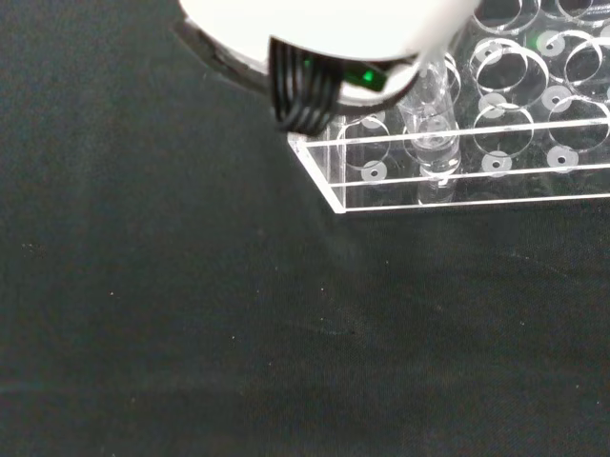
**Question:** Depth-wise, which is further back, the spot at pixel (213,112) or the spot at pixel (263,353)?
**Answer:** the spot at pixel (213,112)

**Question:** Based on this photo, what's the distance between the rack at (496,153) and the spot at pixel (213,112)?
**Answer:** 0.129 m

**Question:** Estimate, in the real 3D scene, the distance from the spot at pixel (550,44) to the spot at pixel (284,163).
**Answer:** 0.121 m

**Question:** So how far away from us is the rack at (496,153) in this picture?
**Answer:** 0.233 m

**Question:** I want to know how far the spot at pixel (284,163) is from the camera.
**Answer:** 0.259 m

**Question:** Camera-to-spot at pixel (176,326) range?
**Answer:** 0.248 m

